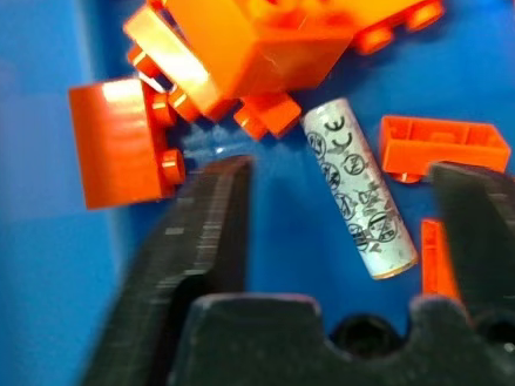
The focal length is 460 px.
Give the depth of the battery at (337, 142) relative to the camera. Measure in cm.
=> 12.4 centimeters.
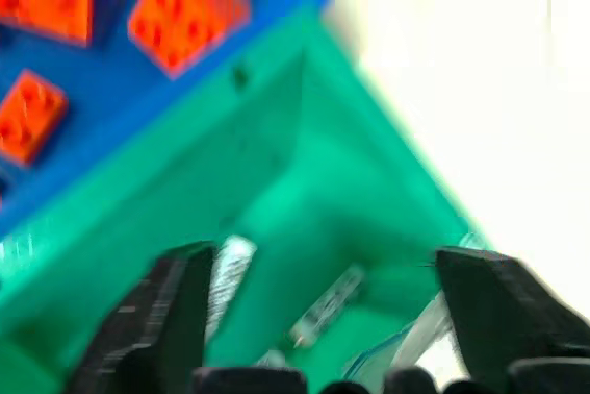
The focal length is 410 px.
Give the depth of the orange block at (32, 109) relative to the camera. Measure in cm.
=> 17.7 centimeters.
